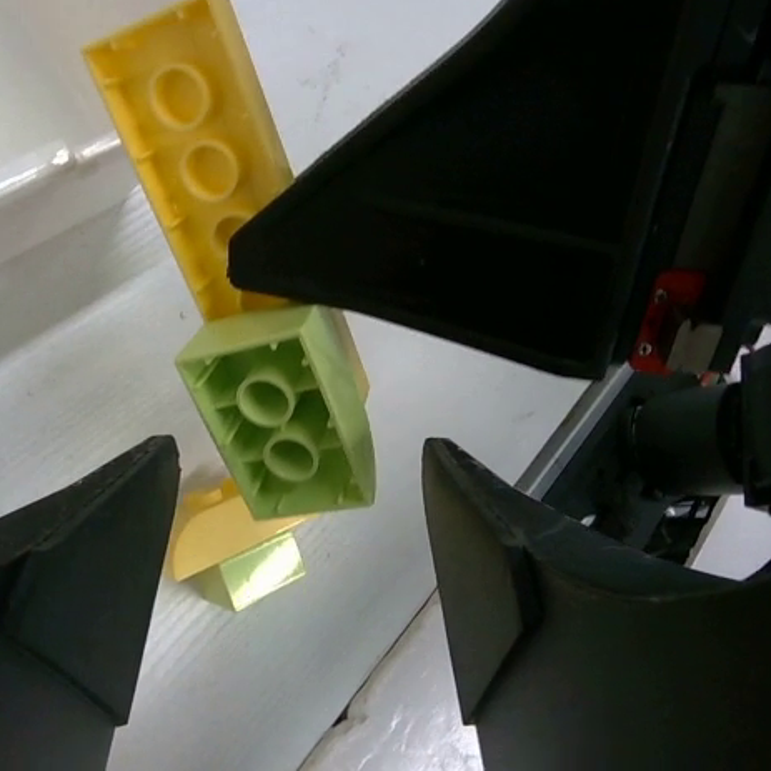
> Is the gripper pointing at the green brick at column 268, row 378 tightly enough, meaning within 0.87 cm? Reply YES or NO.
NO
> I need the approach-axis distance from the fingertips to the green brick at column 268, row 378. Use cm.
0.6 cm
